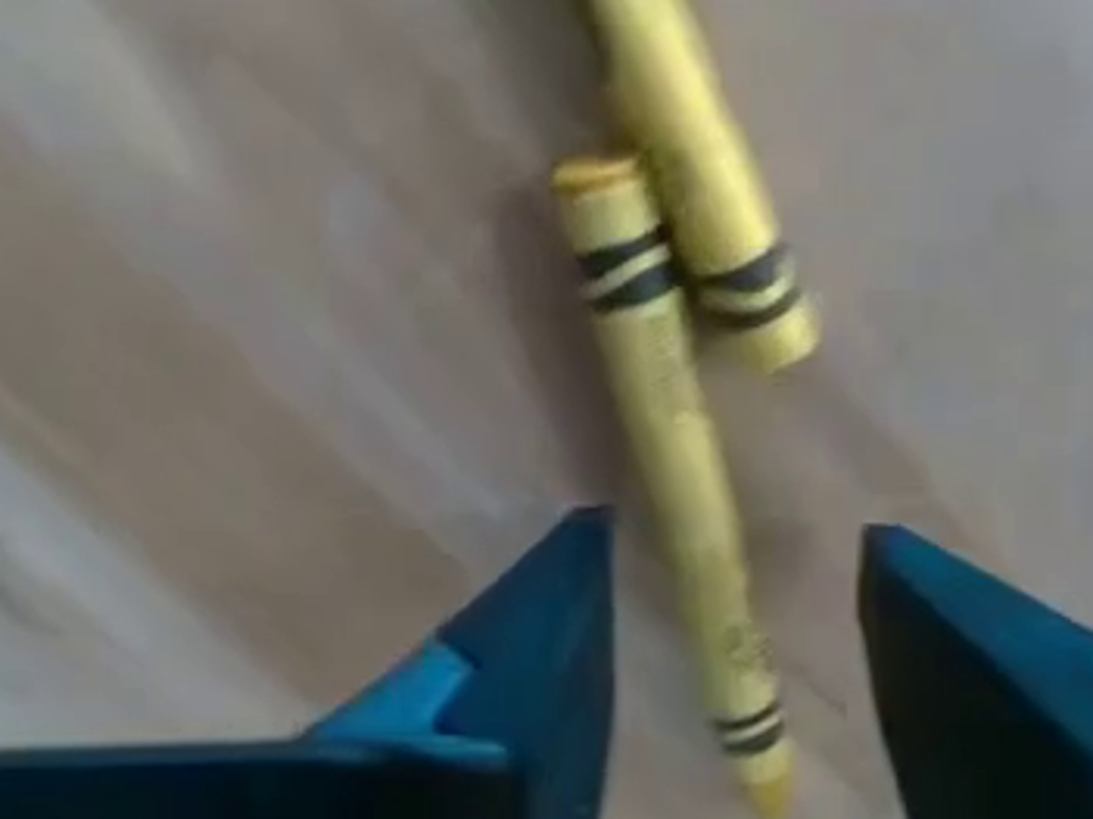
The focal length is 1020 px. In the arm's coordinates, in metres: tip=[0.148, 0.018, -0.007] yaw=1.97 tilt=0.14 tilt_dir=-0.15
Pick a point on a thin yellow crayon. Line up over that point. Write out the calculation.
Thin yellow crayon: pixel (677, 487)
Spot straight below the gripper: (760, 509)
Error right in the image ≈ -0.009 m
Error up in the image ≈ 0.006 m
Image right, in the arm's axes = (cos(yaw), sin(yaw)) = (cos(1.97), sin(1.97)) = (-0.389, 0.921)
Image up, in the arm's axes = (-sin(yaw), cos(yaw)) = (-0.921, -0.389)
Move = error right × image right + error up × image up = -0.009 × (-0.389, 0.921) + 0.006 × (-0.921, -0.389) = (-0.002, -0.011) m
Goal = tip + move = (0.148, 0.018) + (-0.002, -0.011) = (0.146, 0.007) m
Distance to move = √((-0.002)² + (-0.011)²) = 0.011 m
Lined up already (within 0.02 m)? 0.011 < 0.02, so yes
